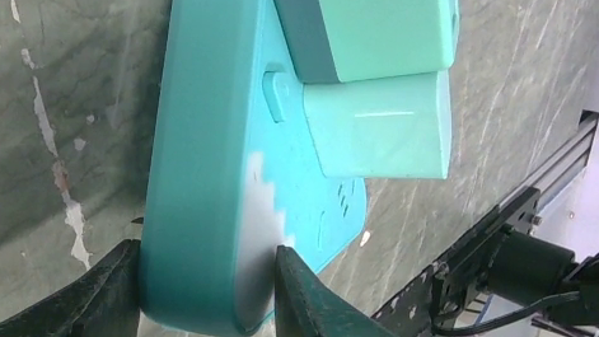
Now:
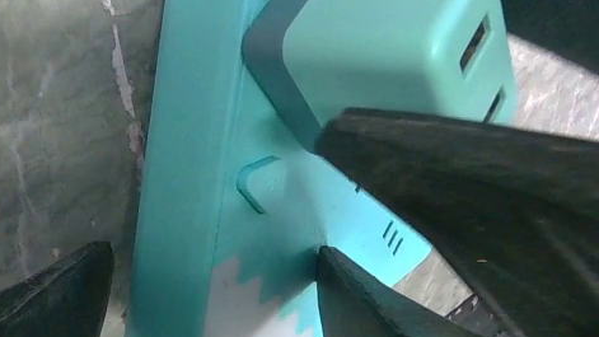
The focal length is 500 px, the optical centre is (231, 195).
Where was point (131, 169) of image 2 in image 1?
[58, 203]
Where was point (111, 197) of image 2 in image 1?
[39, 230]
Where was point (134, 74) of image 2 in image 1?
[54, 119]
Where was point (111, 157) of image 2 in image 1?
[37, 193]
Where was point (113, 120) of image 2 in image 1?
[38, 160]
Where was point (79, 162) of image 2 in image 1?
[7, 199]
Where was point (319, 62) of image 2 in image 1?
moved
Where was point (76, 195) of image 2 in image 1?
[6, 229]
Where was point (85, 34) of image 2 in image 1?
[8, 87]
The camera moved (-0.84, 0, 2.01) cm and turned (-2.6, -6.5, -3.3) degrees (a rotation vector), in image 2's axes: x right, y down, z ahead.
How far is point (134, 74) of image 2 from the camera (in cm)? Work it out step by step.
Match in image 1: (54, 119)
Lens distortion: small
With the camera's turn undone = (54, 119) rotated by (2.6, 6.5, 3.3) degrees = (120, 90)
Shift in y = 90 − 74 = 16 px
Pixels from centre = 90 − 195 = -105 px
Depth = (focal length × move down − pixels from centre × move ahead) / shift = (500 × 0 − (-105) × 2.01) / 16 = (0 − (-211.05)) / 16 = 211.05 / 16 = 13.2 cm
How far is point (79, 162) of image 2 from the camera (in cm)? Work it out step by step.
Match in image 1: (7, 199)
Lens distortion: small
With the camera's turn undone = (7, 199) rotated by (2.6, 6.5, 3.3) degrees = (73, 166)
Shift in x = 73 − 79 = -6 px, too small to triangulate
Depth by eye ≈ 13.8 cm
